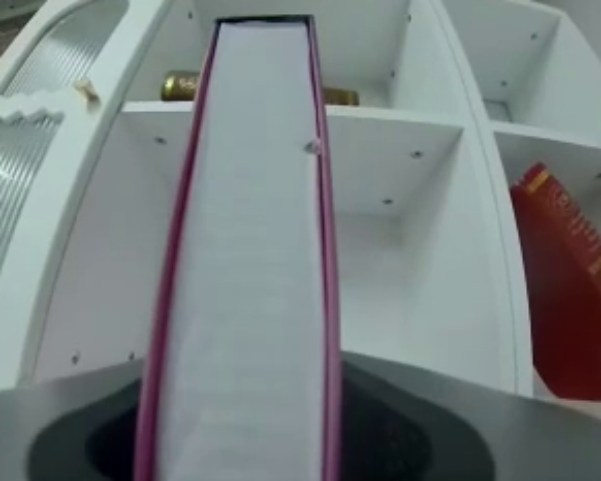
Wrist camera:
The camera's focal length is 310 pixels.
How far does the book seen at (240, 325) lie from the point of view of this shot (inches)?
About 3.4 inches.

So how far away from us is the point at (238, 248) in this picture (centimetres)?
About 9.3 centimetres.

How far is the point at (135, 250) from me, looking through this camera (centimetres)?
About 38.5 centimetres.

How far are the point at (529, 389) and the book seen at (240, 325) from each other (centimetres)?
About 26.2 centimetres.

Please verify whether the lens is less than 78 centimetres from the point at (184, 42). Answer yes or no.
Yes.

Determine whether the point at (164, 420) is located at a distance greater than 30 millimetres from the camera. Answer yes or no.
Yes.

